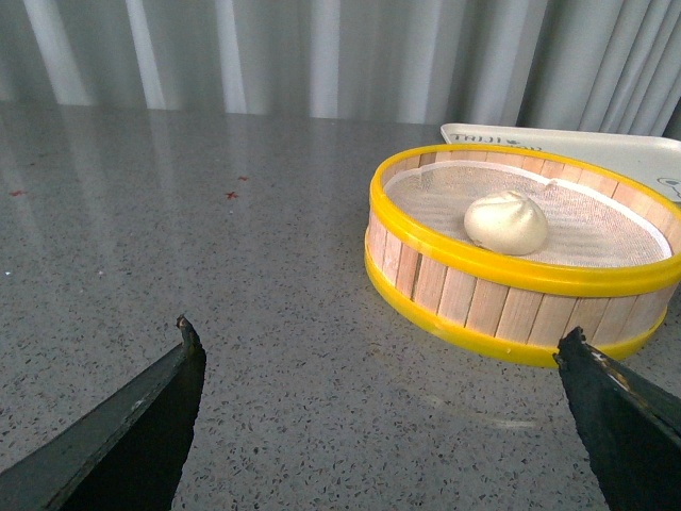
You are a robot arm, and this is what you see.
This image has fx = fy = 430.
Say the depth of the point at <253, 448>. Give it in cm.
19.5
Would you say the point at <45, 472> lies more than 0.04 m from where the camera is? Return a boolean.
True
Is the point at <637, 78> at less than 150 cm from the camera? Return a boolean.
True
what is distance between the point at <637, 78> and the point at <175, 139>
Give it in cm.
70.6
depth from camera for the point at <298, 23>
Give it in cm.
65.1
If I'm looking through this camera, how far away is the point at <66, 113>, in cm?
70.6
